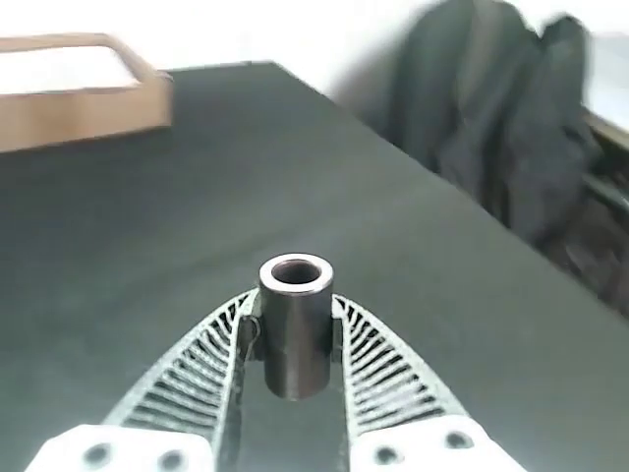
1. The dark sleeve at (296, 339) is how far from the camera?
Roughly 0.117 meters.
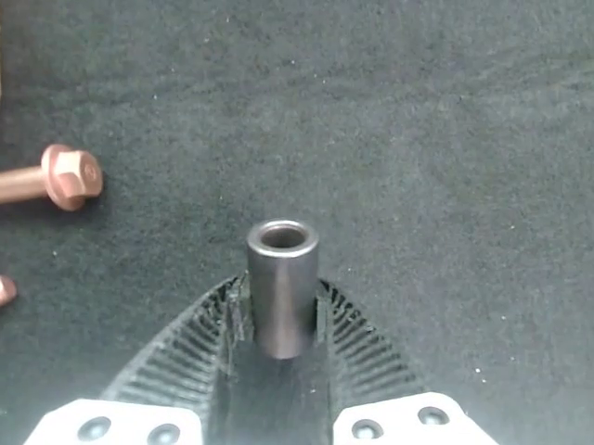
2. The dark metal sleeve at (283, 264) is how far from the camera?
Roughly 0.107 meters.
